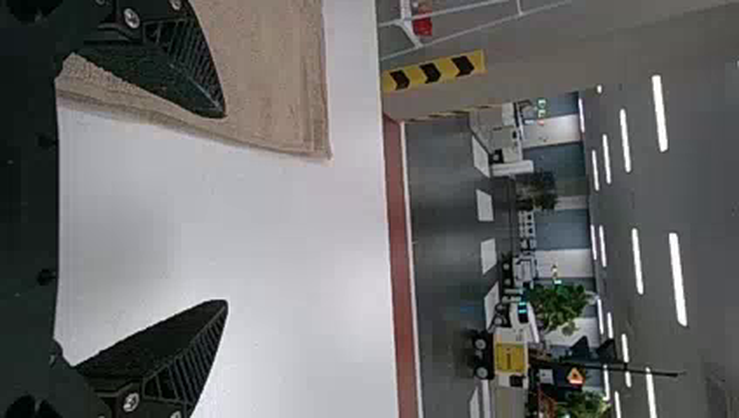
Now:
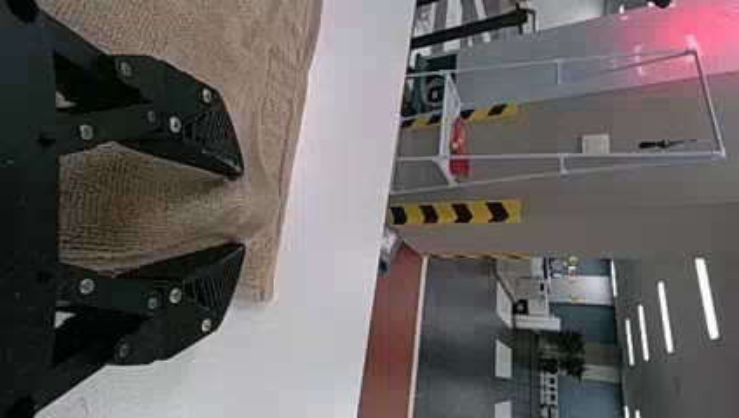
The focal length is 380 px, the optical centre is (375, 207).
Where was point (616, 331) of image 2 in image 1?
[584, 163]
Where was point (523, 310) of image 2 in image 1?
[499, 160]
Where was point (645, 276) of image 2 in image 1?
[609, 106]
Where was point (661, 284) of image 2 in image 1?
[622, 111]
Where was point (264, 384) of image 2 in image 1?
[340, 177]
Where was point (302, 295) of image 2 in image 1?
[345, 130]
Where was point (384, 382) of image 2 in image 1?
hidden
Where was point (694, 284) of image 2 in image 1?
[650, 104]
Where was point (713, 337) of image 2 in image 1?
[663, 149]
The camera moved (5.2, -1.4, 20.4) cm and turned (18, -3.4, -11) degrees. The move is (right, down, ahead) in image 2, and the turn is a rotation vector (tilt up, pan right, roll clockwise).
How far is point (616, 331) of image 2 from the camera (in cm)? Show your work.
Match in image 1: (584, 163)
Lens distortion: small
Corrected for the turn = (584, 163) rotated by (-18, 3.4, 11) degrees = (614, 330)
Shift in x = 614 - 616 = -2 px, too small to triangulate
Depth by eye ~ 1157.0 cm
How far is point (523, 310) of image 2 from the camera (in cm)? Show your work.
Match in image 1: (499, 160)
Lens distortion: small
Corrected for the turn = (499, 160) rotated by (-18, 3.4, 11) degrees = (523, 308)
Shift in y = 308 - 310 = -2 px, too small to triangulate
Depth by eye ~ 834.1 cm
